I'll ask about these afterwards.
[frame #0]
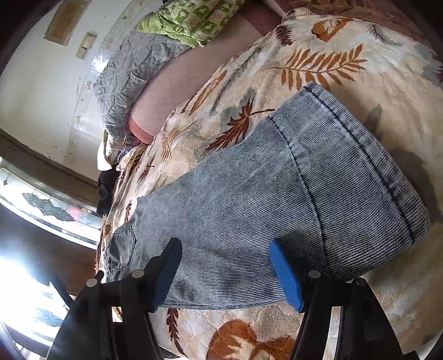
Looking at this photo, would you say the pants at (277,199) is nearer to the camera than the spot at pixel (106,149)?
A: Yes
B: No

A

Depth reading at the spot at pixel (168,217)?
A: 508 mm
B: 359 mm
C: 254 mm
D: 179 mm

C

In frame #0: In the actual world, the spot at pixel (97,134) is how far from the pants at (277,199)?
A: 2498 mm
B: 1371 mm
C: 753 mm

B

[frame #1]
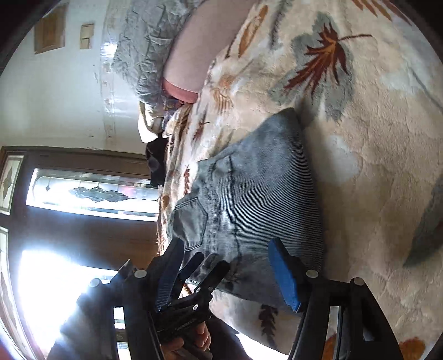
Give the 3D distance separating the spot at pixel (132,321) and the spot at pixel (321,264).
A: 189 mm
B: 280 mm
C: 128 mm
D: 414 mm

C

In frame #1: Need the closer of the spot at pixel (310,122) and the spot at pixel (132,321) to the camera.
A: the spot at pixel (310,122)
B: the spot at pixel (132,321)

B

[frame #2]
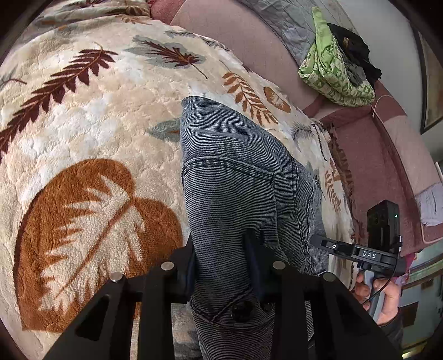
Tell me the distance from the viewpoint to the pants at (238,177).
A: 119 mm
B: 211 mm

A

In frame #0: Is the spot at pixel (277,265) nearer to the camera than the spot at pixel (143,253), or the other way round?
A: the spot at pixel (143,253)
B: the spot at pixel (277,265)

B

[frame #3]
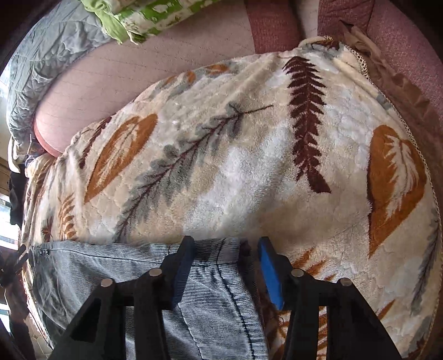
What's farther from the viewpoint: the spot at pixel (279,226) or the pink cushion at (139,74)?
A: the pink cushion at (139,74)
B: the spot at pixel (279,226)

A

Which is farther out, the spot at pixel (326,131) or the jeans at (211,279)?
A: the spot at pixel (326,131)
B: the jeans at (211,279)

A

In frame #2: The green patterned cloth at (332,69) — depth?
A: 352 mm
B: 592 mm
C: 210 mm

A

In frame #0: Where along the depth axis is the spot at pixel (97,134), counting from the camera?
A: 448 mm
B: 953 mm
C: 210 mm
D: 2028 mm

B

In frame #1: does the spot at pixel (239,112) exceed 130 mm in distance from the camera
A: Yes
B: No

A

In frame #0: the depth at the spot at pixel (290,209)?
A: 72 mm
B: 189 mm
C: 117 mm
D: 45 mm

C

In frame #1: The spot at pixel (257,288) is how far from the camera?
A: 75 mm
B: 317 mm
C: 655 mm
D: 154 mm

D

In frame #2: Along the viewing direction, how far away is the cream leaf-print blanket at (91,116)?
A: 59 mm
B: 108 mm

B

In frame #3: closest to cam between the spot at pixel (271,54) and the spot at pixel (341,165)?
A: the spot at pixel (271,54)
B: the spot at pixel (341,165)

B

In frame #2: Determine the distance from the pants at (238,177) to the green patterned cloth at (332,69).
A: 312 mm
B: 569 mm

B

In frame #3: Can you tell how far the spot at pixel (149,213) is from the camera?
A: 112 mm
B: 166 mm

B

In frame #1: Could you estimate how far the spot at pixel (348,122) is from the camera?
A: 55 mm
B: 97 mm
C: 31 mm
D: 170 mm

B

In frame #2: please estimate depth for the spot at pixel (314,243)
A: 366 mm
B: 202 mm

B

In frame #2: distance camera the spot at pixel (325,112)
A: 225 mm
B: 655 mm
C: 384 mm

B

